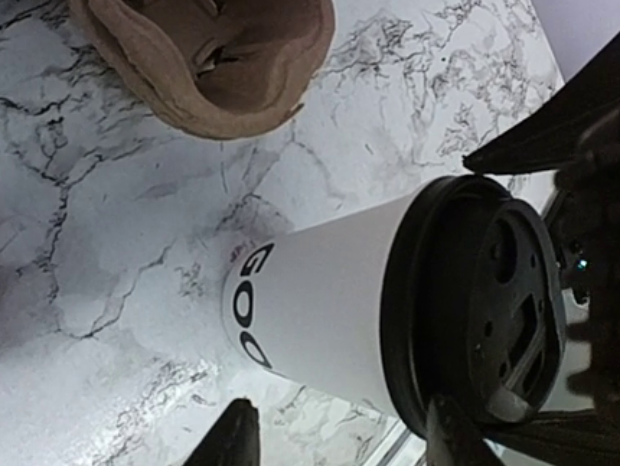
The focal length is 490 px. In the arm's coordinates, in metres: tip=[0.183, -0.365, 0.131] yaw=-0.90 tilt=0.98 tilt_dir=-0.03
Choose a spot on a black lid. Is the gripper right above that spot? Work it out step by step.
Black lid: at (470, 313)
Going straight down, the gripper lands at: (138, 355)
Error right in the image ≈ 0.038 m
Error up in the image ≈ 0.021 m
Image right, in the arm's axes = (cos(yaw), sin(yaw)) = (cos(-0.90), sin(-0.90)) = (0.622, -0.783)
Image up, in the arm's axes = (-sin(yaw), cos(yaw)) = (0.783, 0.622)
Move = error right · image right + error up · image up = 0.038 · (0.622, -0.783) + 0.021 · (0.783, 0.622) = (0.040, -0.017) m
New position = tip + move = (0.183, -0.365) + (0.040, -0.017) = (0.223, -0.382) m
Length of the move = √(0.040² + (-0.017)²) = 0.043 m
Lined up (within 0.02 m)? 0.043 ≥ 0.02, so no
